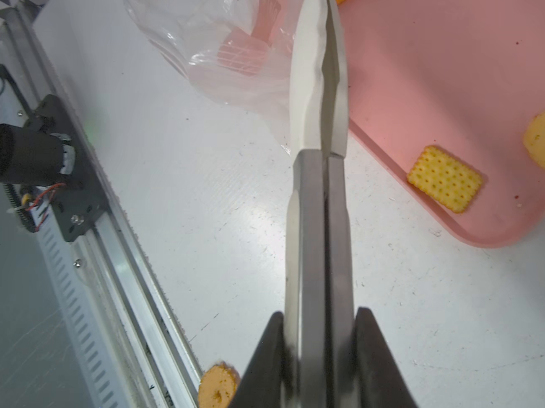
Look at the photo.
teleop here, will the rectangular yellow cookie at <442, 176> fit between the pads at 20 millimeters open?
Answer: no
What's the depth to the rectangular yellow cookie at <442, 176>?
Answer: 21.2 centimeters
